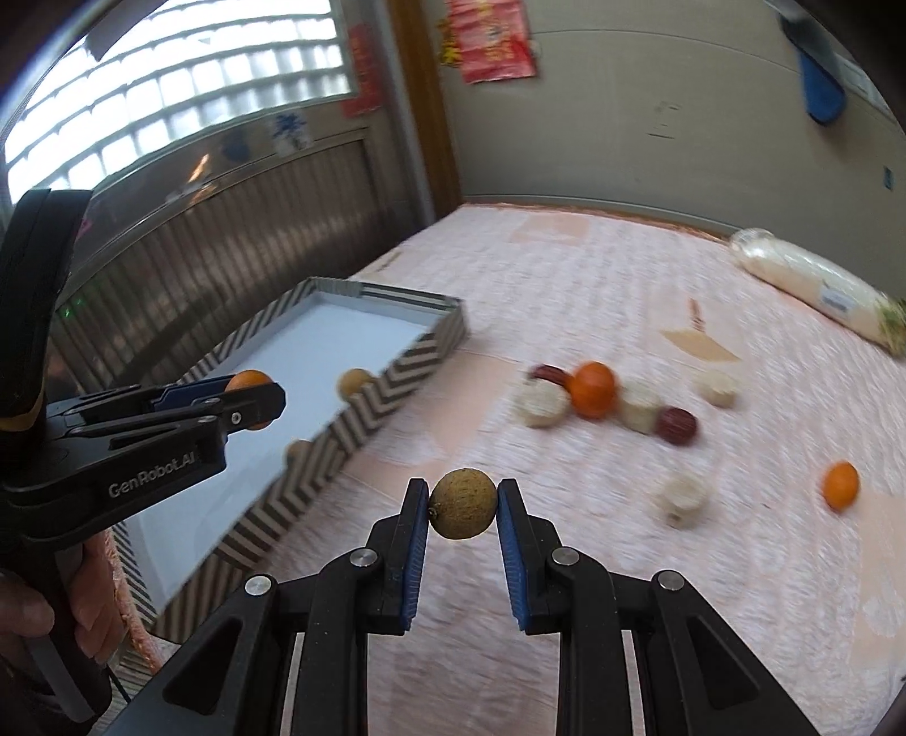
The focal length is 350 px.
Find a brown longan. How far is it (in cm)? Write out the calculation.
Location: (463, 505)
Endpoints: (463, 468), (463, 539)
Apparent size = 539 - 468 = 71 px
Actual size: about 2.4 cm
Depth = focal length * actual size / apparent size = 350 * 2.4 / 71 = 11.8 cm
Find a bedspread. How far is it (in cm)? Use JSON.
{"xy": [567, 283], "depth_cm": 33.4}
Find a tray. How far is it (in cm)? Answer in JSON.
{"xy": [397, 391], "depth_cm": 23.5}
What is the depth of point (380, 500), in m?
0.195
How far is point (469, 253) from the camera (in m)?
0.428
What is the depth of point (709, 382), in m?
0.195
